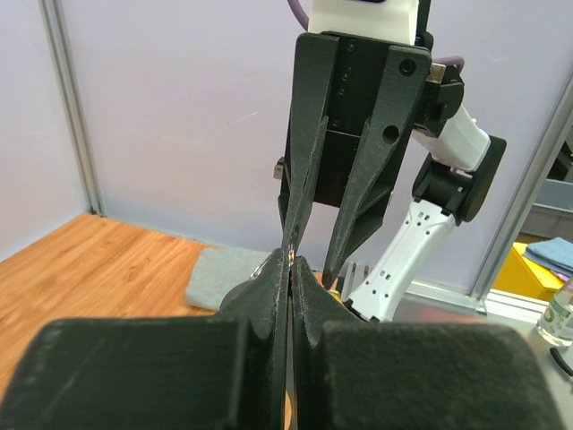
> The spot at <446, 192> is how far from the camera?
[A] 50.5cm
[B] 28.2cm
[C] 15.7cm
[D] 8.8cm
[A] 50.5cm
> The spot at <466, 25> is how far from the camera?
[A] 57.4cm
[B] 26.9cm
[A] 57.4cm
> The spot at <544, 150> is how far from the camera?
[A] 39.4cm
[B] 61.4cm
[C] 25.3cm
[B] 61.4cm
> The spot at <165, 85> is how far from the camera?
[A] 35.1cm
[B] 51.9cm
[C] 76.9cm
[C] 76.9cm
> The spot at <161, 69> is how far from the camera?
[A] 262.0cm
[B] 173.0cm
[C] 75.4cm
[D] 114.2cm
[C] 75.4cm
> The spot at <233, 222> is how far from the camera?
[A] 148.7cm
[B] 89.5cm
[B] 89.5cm
